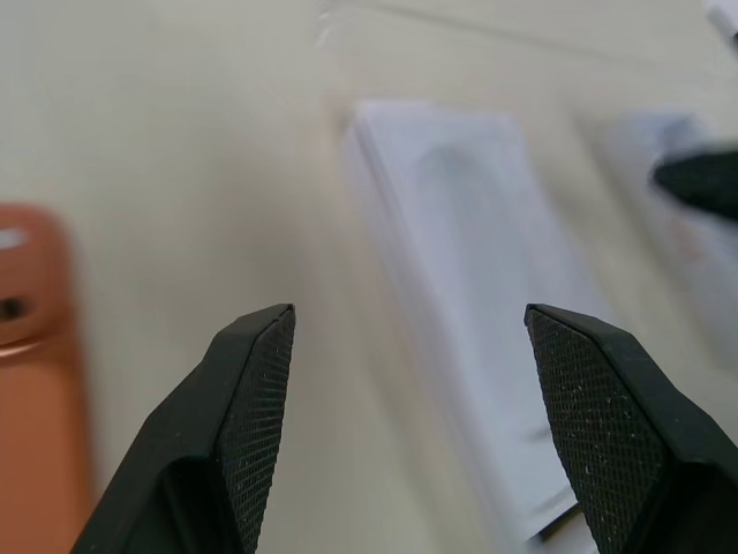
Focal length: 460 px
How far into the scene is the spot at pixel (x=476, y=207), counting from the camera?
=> 242 mm, roughly.
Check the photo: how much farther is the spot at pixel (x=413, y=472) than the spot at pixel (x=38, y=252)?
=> The gap is 48 mm.
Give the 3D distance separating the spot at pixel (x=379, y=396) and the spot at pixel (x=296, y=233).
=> Best guess: 74 mm.
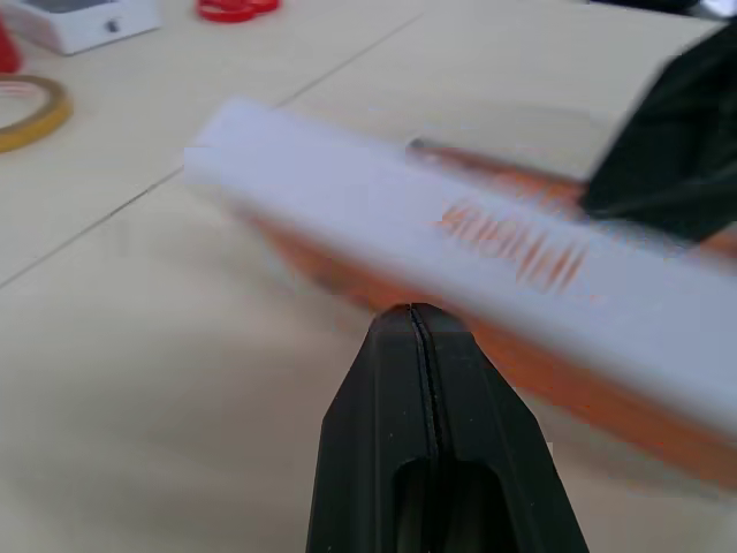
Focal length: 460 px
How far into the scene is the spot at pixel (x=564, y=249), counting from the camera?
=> 100 mm, roughly.
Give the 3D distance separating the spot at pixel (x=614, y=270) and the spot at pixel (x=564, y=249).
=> Best guess: 12 mm.
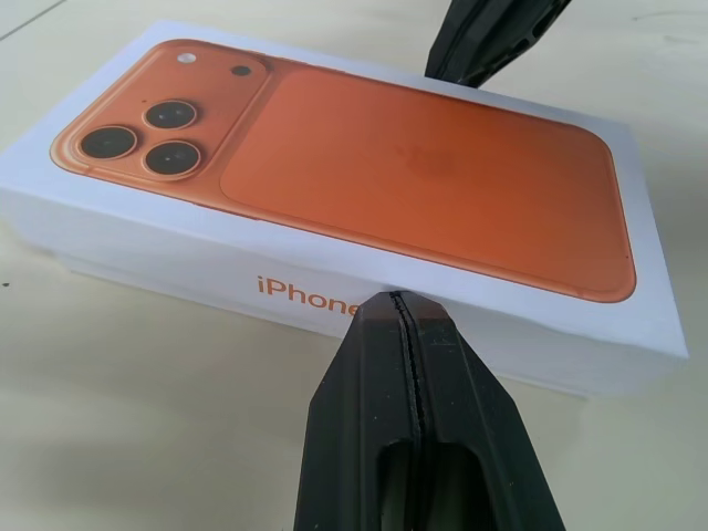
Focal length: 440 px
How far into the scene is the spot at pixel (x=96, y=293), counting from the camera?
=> 140 mm, roughly.
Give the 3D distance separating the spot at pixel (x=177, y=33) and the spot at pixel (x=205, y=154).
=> Best guess: 72 mm.
